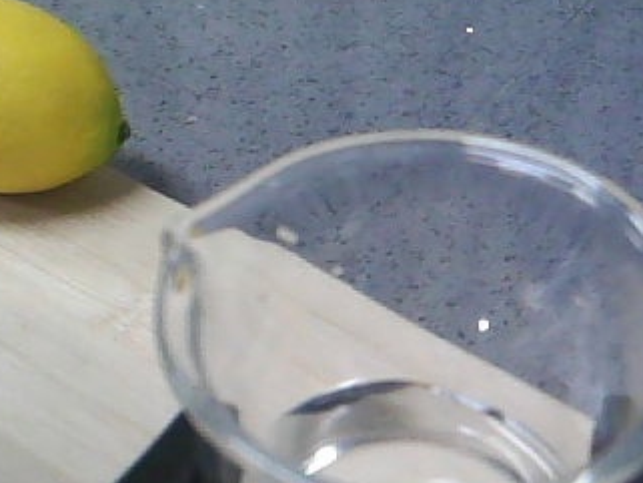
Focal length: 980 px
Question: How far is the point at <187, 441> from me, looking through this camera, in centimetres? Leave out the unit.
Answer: 10.4

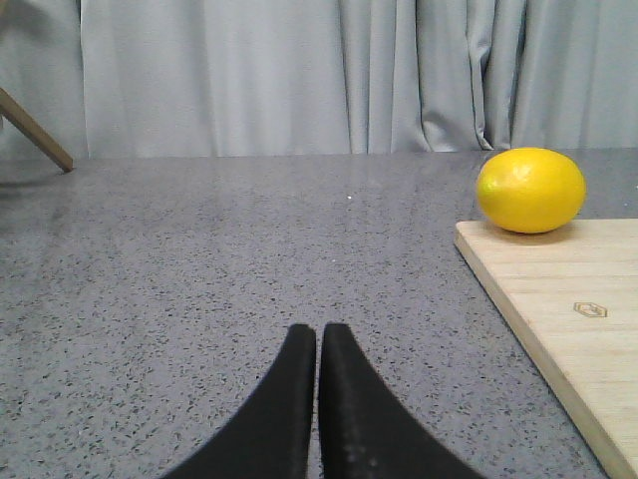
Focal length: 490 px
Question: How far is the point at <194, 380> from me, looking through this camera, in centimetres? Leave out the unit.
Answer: 25.5

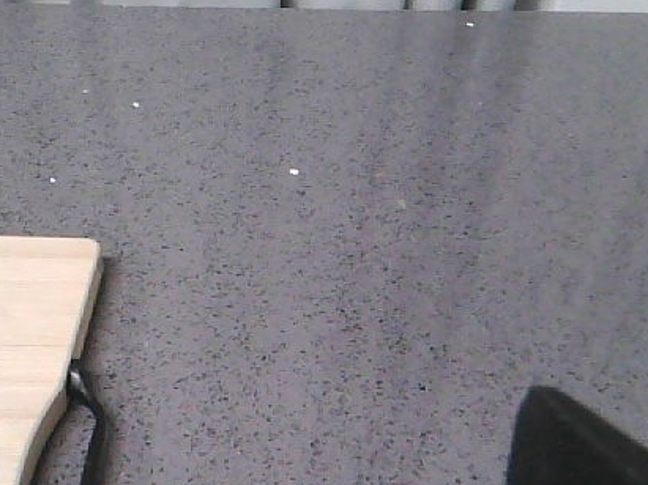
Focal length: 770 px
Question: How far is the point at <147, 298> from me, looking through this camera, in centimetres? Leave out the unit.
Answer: 40.7

